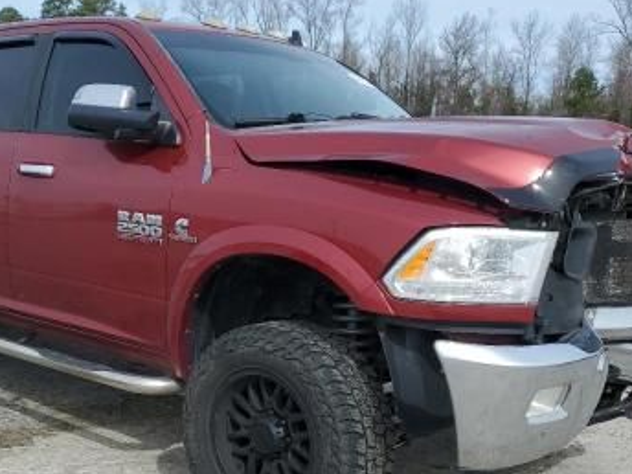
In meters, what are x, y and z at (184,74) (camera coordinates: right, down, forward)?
(-0.54, -0.67, 3.99)

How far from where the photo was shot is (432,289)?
10.0 ft

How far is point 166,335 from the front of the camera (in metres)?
3.82

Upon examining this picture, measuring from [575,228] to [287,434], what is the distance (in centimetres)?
122

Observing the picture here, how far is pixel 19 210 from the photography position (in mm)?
4339

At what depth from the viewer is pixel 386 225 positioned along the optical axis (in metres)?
3.13

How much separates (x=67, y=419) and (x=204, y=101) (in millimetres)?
1994

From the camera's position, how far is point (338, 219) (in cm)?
323

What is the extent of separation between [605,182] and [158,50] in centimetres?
189

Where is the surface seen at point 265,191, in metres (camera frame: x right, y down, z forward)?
(-0.18, -0.16, 3.45)

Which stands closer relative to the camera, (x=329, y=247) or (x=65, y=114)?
(x=329, y=247)

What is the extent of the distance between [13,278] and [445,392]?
2309mm

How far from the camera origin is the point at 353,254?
319cm

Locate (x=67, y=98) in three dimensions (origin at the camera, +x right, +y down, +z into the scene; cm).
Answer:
(-115, -64, 440)

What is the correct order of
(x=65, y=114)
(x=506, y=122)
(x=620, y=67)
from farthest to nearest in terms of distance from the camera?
(x=620, y=67)
(x=65, y=114)
(x=506, y=122)

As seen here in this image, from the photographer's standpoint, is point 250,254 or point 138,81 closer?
point 250,254

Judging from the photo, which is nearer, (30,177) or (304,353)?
(304,353)

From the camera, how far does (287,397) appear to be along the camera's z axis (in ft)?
11.1

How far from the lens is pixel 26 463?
4192mm

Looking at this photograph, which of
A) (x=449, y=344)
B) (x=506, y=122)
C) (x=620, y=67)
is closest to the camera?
(x=449, y=344)

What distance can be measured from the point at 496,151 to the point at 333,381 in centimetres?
91

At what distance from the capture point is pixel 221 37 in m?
4.56

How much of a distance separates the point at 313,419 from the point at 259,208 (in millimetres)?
775
